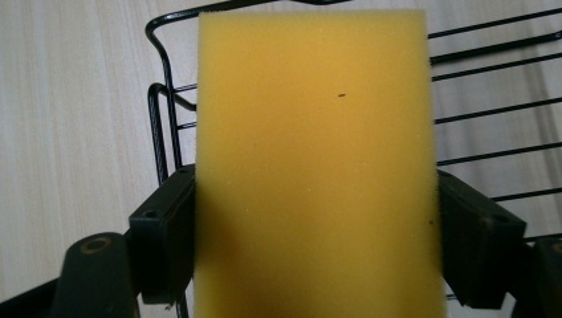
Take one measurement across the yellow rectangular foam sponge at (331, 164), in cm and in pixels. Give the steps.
True span ~ 6.8 cm
Edge pixels: (196, 164), (434, 164)
Apparent span = 434 - 196 = 238 px
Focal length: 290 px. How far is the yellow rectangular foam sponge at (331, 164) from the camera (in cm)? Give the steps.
Depth = focal length * true span / apparent span = 290 * 6.8 / 238 = 8.3 cm
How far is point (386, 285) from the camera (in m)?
0.078
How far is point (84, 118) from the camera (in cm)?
17.2
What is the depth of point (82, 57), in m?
0.174
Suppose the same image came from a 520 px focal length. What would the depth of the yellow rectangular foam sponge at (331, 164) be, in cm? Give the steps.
Depth = focal length * true span / apparent span = 520 * 6.8 / 238 = 14.9 cm
